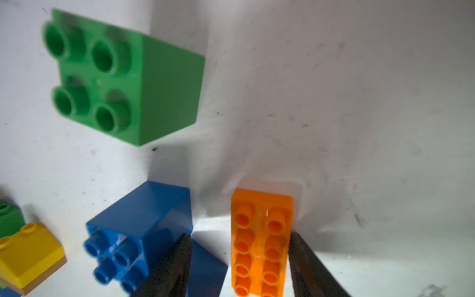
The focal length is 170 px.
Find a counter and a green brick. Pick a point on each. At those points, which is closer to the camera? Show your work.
Counter: at (360, 102), depth ≈ 6.9 cm
Green brick: at (123, 76), depth ≈ 4.8 cm
Depths: 4.8 < 6.9
Closer: green brick
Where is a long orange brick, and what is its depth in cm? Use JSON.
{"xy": [260, 244], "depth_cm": 8.5}
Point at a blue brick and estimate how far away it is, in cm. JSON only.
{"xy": [144, 231], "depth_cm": 7.2}
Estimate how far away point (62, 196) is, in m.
0.139
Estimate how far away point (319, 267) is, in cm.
6.6
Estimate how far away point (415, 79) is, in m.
0.062
